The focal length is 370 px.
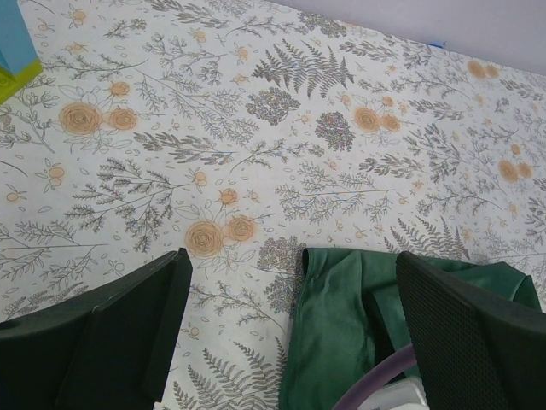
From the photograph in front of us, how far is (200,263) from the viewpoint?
1.245 ft

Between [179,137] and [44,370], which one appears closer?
[44,370]

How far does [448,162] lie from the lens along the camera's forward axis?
21.07 inches

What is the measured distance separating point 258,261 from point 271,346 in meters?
0.087

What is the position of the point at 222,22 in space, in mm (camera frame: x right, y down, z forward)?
(-68, -247, 502)

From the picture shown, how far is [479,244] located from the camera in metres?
0.496

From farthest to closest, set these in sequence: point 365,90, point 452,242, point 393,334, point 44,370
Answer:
point 365,90 → point 452,242 → point 393,334 → point 44,370

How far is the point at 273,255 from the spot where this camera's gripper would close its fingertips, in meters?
0.258

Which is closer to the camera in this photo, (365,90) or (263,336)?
(263,336)

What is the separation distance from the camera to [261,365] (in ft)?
1.183

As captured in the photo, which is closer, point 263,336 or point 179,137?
point 263,336

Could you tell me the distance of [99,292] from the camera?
100 mm

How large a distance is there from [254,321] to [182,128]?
0.753 feet

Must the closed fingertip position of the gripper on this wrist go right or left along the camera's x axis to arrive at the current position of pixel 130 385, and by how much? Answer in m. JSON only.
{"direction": "left", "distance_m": 0.045}

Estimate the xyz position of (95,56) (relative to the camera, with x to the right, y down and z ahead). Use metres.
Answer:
(-0.202, -0.168, 0.429)

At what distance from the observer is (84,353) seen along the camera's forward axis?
0.078 meters

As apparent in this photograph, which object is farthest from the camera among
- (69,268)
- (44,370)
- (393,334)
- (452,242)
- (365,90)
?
(365,90)

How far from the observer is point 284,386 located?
0.357m

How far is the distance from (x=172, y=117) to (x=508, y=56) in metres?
0.628

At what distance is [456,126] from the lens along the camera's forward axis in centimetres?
56.9

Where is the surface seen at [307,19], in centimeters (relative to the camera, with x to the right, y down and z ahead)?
(5.3, -28.1, 55.4)

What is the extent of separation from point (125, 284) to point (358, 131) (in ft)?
1.472

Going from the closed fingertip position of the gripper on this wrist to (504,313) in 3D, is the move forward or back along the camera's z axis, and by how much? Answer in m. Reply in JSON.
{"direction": "back", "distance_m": 0.071}

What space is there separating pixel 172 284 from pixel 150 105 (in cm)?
34.5

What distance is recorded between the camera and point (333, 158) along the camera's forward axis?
47.6 cm

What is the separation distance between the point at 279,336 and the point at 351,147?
0.262 meters

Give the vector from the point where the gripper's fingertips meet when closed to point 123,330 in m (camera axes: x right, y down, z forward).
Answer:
(-0.045, 0.011, -0.054)
